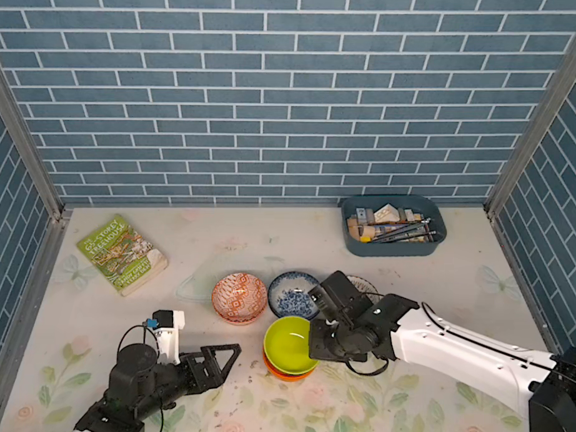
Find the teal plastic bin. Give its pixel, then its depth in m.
(372, 226), 1.148 m
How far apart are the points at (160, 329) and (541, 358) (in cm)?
53.3
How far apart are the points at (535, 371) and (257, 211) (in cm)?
83.5
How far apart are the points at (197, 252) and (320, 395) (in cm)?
45.1
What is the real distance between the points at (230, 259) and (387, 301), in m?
0.527
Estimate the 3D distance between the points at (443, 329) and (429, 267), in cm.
58.1
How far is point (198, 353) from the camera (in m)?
0.843
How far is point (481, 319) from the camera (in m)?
1.024
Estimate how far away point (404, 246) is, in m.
1.134
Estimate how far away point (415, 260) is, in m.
1.133
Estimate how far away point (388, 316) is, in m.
0.619
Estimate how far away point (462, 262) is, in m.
1.123
